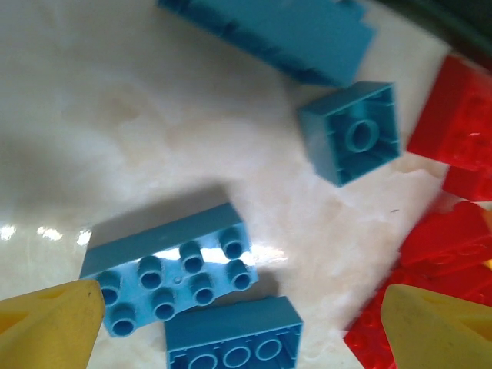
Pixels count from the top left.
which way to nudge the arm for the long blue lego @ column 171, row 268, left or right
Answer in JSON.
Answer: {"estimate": "left"}
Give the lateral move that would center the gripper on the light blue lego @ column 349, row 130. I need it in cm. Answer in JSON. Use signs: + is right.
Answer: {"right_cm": 4.1}
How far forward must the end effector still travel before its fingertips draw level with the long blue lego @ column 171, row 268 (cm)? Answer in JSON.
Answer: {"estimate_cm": 2.1}
